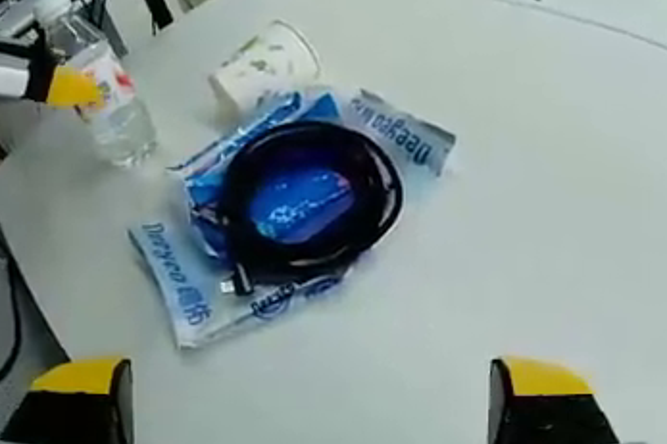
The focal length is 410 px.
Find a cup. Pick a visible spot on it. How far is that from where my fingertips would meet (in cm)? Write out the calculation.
Where the fingertips would meet: pixel (335, 347), depth: about 12.8 cm
Cup: pixel (273, 64), depth: about 32.8 cm
Ahead = object depth - fingertip depth = 32.8 - 12.8 = 20.0 cm
Right of the fingertips: about -3.4 cm
Down from the fingertips: about -15.3 cm
Distance = sqrt(ahead^2 + right^2 + down^2) = sqrt(20.0^2 + (-3.4)^2 + (-15.3)^2) = 25.4 cm
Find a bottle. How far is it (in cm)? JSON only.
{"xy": [123, 137], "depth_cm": 32.8}
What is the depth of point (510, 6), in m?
0.412
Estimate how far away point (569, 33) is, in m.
0.354
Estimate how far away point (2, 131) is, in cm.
143.1
